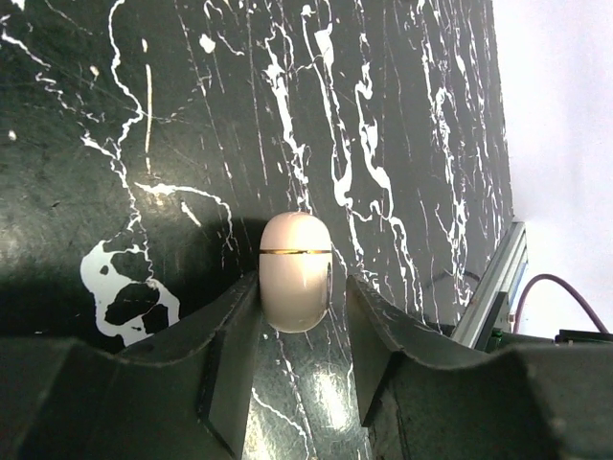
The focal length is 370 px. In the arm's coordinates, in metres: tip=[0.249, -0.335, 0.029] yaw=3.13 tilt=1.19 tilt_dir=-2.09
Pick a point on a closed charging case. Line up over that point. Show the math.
Closed charging case: pixel (297, 273)
Where the gripper would land: (266, 280)
Offset right in the picture ≈ -0.021 m (as if seen from straight overhead; perspective puts the point's pixel right of the landing spot)
Offset up in the picture ≈ 0.005 m
Picture right, in the arm's axes = (cos(yaw), sin(yaw)) = (cos(3.13), sin(3.13)) = (-1.000, 0.012)
Picture up, in the arm's axes = (-sin(yaw), cos(yaw)) = (-0.012, -1.000)
Move = offset right × picture right + offset up × picture up = -0.021 × (-1.000, 0.012) + 0.005 × (-0.012, -1.000) = (0.021, -0.005) m
New position = tip + move = (0.249, -0.335) + (0.021, -0.005) = (0.270, -0.340) m
Length of the move = √(0.021² + (-0.005)²) = 0.022 m
Lined up before the move (within 0.02 m)? 0.022 ≥ 0.02, so no
